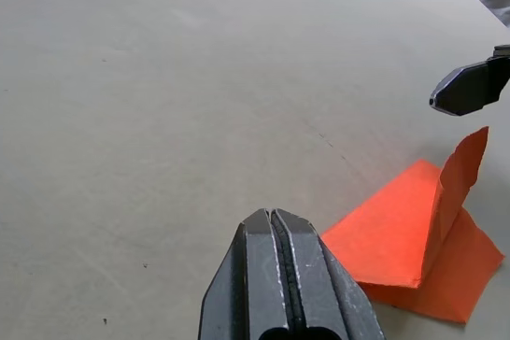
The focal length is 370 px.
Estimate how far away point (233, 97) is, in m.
0.19
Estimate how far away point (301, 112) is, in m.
0.21
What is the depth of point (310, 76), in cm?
23.4
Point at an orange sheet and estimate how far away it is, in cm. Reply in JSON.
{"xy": [411, 246], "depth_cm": 17.3}
